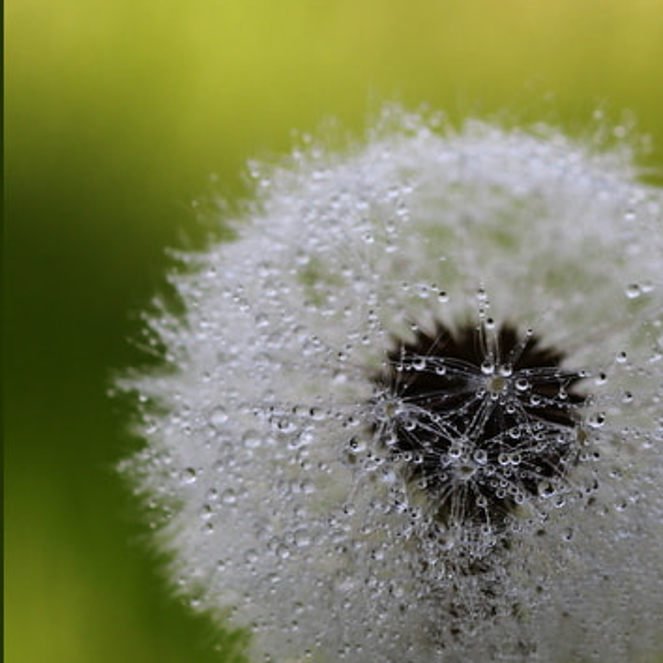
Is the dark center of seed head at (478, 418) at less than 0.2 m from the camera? yes
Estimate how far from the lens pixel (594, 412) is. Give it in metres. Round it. I'd estimate 0.13 m.
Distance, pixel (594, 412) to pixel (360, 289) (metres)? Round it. approx 0.02 m
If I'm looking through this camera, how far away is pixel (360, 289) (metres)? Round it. It's 0.14 m away.
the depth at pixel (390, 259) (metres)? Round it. That's 0.14 m.
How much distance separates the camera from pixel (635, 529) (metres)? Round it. Estimated at 0.13 m.
